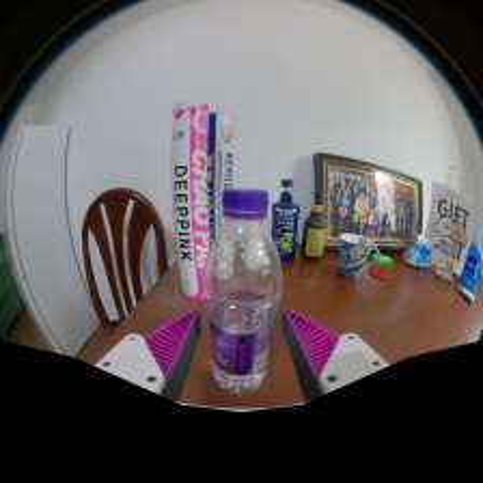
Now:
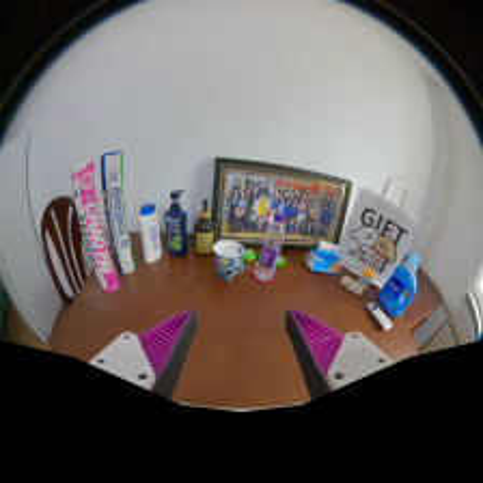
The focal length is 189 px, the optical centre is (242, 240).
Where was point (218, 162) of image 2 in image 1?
[321, 158]
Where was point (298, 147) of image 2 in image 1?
[378, 150]
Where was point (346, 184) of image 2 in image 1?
[418, 184]
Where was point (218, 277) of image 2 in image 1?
[341, 276]
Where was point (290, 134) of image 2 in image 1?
[369, 137]
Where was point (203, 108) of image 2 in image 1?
[293, 107]
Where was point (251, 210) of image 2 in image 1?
[353, 209]
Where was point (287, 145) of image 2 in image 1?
[370, 147]
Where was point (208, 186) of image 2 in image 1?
[309, 186]
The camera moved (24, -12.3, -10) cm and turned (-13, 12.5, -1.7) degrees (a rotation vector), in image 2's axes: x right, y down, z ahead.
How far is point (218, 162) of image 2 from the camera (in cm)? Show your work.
Same point in image 1: (321, 158)
Lens distortion: too large to triangulate
Estimated depth ≈ 62.5 cm
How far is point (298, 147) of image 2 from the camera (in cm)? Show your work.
Same point in image 1: (378, 150)
Lens distortion: too large to triangulate
Estimated depth ≈ 68.9 cm
